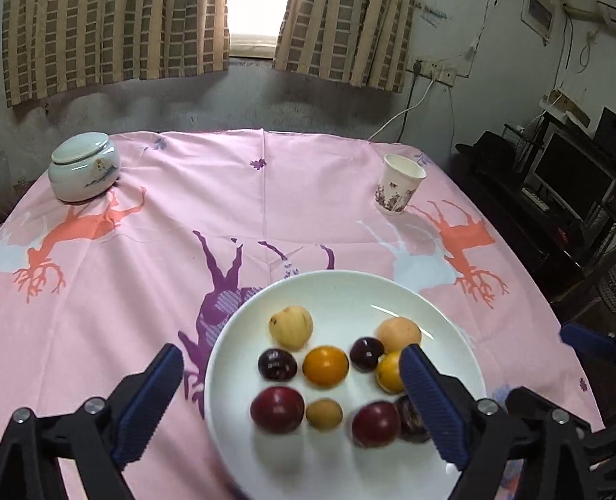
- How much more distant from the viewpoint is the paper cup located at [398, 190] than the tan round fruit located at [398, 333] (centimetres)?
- about 17.4 cm
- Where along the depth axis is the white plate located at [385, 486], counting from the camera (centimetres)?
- about 17.5 cm
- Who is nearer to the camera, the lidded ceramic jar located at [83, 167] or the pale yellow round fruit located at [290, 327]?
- the pale yellow round fruit
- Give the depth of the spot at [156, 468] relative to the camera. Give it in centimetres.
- about 15.8 cm
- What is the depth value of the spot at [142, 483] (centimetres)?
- about 14.5 cm
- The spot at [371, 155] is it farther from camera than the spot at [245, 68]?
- no
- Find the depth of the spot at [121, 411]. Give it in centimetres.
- about 6.2 cm
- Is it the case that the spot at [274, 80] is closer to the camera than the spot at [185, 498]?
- no
